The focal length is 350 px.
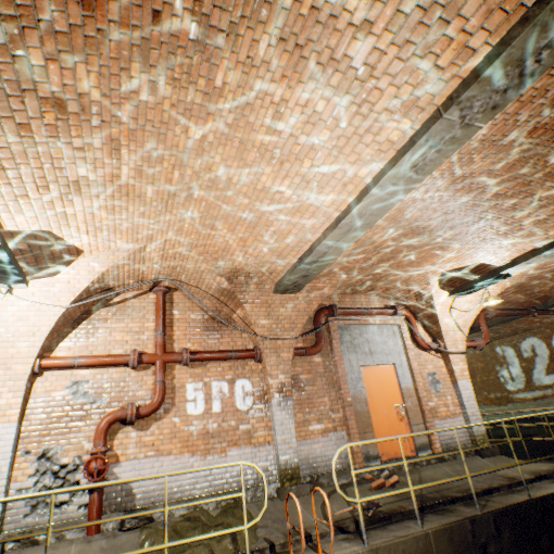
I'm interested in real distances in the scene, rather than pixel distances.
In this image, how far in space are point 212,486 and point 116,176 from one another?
5.72 metres

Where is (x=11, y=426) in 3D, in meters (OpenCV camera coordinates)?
(-4.37, 2.45, 5.65)

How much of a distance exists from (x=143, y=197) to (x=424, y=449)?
829 cm

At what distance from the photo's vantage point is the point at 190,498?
20.7ft

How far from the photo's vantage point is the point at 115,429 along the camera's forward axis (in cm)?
635

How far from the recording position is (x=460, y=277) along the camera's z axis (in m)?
8.68

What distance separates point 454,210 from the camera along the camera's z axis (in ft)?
20.1

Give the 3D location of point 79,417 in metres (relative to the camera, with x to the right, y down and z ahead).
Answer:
(-3.56, 2.53, 6.22)

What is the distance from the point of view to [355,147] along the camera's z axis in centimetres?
405

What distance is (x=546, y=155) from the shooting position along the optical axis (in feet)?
16.6

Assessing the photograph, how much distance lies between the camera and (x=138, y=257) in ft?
20.3

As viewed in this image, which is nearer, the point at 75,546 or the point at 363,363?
the point at 75,546

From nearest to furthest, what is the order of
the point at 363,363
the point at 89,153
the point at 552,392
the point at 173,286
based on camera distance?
the point at 89,153 → the point at 173,286 → the point at 363,363 → the point at 552,392

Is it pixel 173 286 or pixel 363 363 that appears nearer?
pixel 173 286

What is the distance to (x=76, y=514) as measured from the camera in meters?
5.68

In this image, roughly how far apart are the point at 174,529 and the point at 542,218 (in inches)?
332

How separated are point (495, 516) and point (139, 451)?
6.20m

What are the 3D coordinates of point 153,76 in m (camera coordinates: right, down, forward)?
(-1.14, -1.86, 3.17)

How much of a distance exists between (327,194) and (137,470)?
19.0 ft

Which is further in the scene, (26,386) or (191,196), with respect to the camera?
(26,386)

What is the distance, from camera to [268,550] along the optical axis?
5228 mm

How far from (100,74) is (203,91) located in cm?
92

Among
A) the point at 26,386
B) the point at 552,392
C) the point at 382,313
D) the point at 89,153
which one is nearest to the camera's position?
the point at 89,153
